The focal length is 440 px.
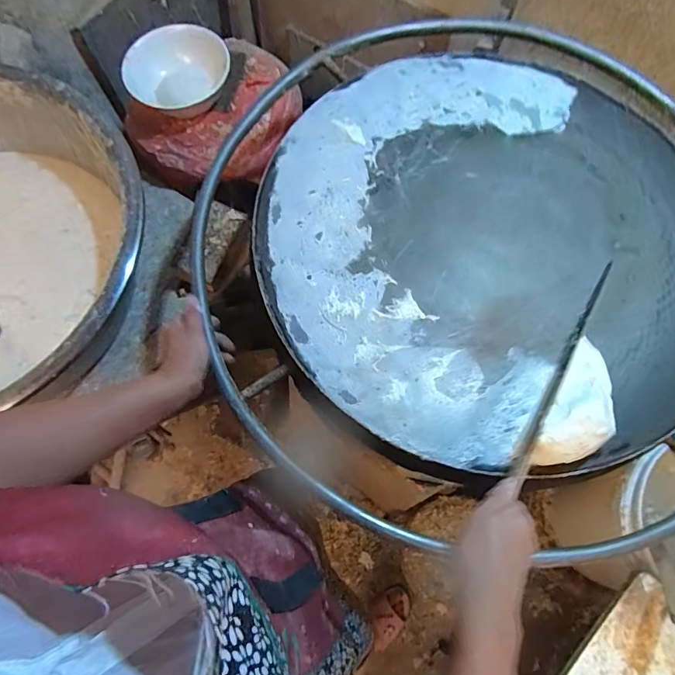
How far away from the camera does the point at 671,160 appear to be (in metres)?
0.659

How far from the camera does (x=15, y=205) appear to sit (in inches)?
32.07

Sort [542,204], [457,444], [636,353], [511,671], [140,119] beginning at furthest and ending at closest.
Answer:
[140,119]
[542,204]
[636,353]
[457,444]
[511,671]

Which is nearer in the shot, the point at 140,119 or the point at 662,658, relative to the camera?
the point at 662,658

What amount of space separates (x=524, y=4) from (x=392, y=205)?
1.839ft

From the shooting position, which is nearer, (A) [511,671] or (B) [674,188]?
(A) [511,671]

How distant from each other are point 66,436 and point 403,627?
3.530ft

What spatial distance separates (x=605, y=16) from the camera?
797mm

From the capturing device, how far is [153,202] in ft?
2.860

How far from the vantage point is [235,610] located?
0.231 meters

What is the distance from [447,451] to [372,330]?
0.167 meters

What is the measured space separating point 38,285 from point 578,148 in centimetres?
84.7

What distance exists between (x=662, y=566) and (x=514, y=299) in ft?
1.490

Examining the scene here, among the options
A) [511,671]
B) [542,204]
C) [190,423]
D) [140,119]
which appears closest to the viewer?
[511,671]

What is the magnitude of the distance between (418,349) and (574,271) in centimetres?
23.4

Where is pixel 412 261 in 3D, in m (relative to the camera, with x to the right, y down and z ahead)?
(0.097, -0.094, 0.573)

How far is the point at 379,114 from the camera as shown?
2.218 feet

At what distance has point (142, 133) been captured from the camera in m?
0.851

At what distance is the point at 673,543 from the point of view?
69.3cm

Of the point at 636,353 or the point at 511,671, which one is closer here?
the point at 511,671

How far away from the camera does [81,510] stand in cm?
24.1

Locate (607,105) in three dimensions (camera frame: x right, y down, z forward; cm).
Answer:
(42.2, -35.8, 70.9)

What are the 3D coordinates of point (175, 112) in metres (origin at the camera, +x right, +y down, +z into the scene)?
(-0.285, -0.394, 0.841)
